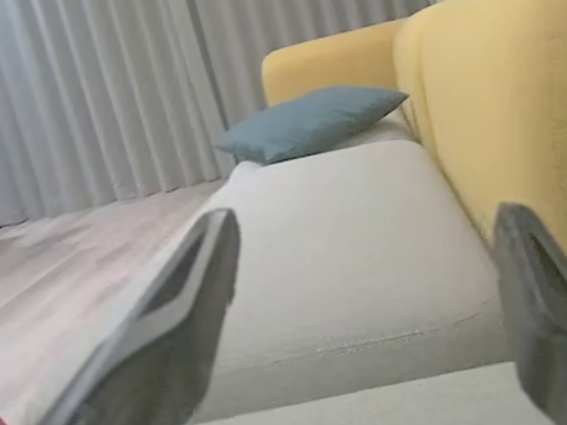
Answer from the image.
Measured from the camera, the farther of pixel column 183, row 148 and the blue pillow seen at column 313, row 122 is pixel column 183, row 148.
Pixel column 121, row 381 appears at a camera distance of 8cm.
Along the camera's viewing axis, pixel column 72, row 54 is 388cm out.
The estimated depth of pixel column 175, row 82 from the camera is 383cm.
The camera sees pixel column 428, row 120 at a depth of 159cm.
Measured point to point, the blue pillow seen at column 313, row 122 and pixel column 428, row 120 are 34cm apart.
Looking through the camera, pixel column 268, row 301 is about 74cm away.
